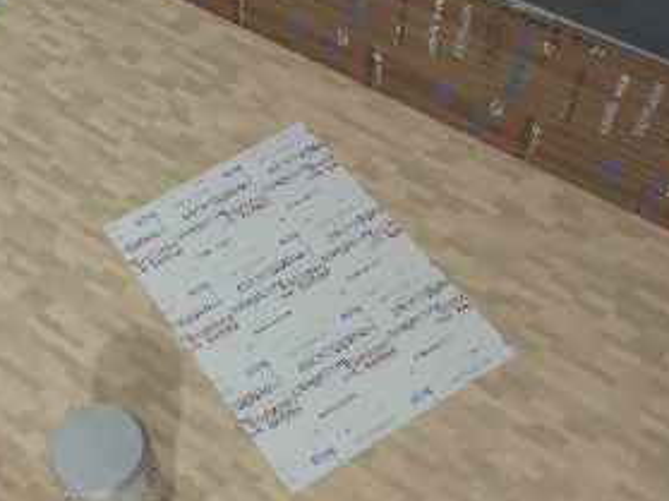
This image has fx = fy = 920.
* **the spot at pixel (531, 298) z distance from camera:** 769 mm
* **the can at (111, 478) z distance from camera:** 541 mm
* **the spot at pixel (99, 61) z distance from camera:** 918 mm
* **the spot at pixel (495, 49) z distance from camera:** 782 mm
